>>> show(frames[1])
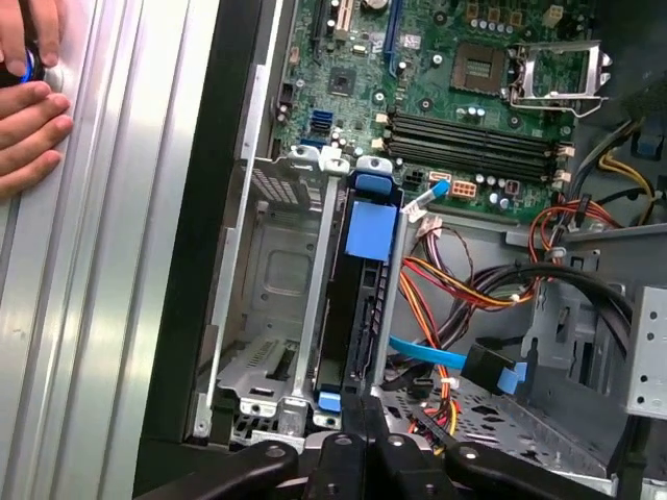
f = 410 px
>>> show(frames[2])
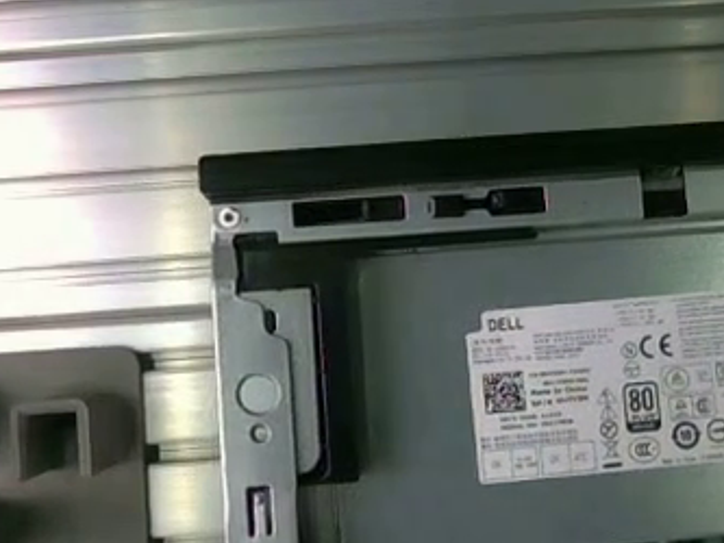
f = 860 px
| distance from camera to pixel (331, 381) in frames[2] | 0.202 meters. |
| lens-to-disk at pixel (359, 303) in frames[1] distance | 0.201 meters. |
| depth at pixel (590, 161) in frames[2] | 0.206 meters. |
